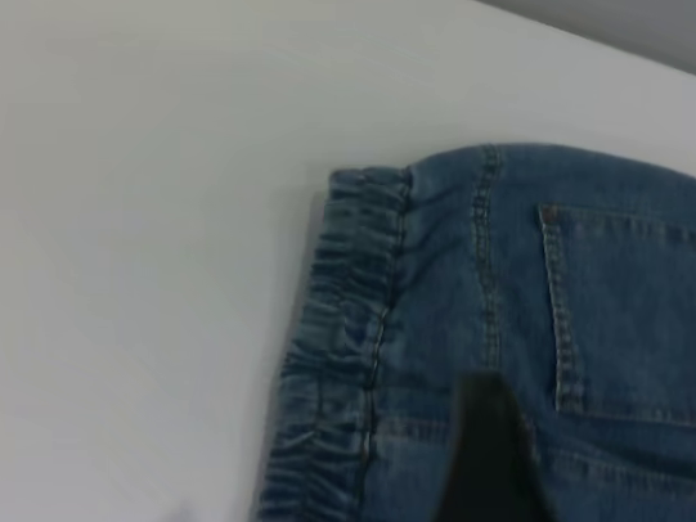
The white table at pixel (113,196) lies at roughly 0.388 m from the camera.
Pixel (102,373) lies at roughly 0.349 m from the camera.
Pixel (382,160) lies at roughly 0.442 m from the camera.
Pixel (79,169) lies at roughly 0.389 m from the camera.
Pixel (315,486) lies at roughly 0.332 m from the camera.
